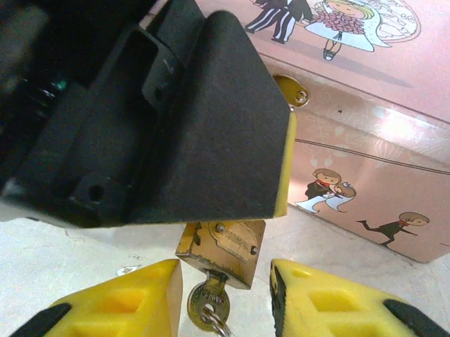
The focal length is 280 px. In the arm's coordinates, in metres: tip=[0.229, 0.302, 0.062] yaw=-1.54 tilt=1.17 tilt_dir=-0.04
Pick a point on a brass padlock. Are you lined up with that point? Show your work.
Brass padlock: pixel (221, 247)
Spot straight below the gripper: (226, 273)
Offset right in the image ≈ -0.003 m
Offset up in the image ≈ 0.003 m
Image right, in the arm's axes = (cos(yaw), sin(yaw)) = (cos(-1.54), sin(-1.54)) = (0.031, -1.000)
Image up, in the arm's axes = (-sin(yaw), cos(yaw)) = (1.000, 0.031)
Move = offset right × image right + offset up × image up = -0.003 × (0.031, -1.000) + 0.003 × (1.000, 0.031) = (0.003, 0.003) m
Goal = tip + move = (0.229, 0.302) + (0.003, 0.003) = (0.232, 0.305) m
Distance to move = √(0.003² + 0.003²) = 0.004 m
Lined up (within 0.02 m)? 0.004 < 0.02, so yes
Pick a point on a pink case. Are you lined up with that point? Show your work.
Pink case: pixel (365, 140)
Spot straight below the gripper: (226, 273)
Offset right in the image ≈ 0.063 m
Offset up in the image ≈ 0.058 m
Image right, in the arm's axes = (cos(yaw), sin(yaw)) = (cos(-1.54), sin(-1.54)) = (0.031, -1.000)
Image up, in the arm's axes = (-sin(yaw), cos(yaw)) = (1.000, 0.031)
Move = offset right × image right + offset up × image up = 0.063 × (0.031, -1.000) + 0.058 × (1.000, 0.031) = (0.060, -0.061) m
Goal = tip + move = (0.229, 0.302) + (0.060, -0.061) = (0.289, 0.241) m
Distance to move = √(0.060² + (-0.061)²) = 0.086 m
Lined up (within 0.02 m)? 0.086 ≥ 0.02, so no
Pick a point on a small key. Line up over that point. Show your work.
Small key: pixel (205, 306)
Spot straight below the gripper: (226, 273)
Offset right in the image ≈ -0.006 m
Offset up in the image ≈ -0.010 m
Image right, in the arm's axes = (cos(yaw), sin(yaw)) = (cos(-1.54), sin(-1.54)) = (0.031, -1.000)
Image up, in the arm's axes = (-sin(yaw), cos(yaw)) = (1.000, 0.031)
Move = offset right × image right + offset up × image up = -0.006 × (0.031, -1.000) + (-0.010) × (1.000, 0.031) = (-0.010, 0.006) m
Goal = tip + move = (0.229, 0.302) + (-0.010, 0.006) = (0.219, 0.308) m
Distance to move = √((-0.010)² + 0.006²) = 0.012 m
Lined up to begin with (within 0.02 m)? 0.012 < 0.02, so yes
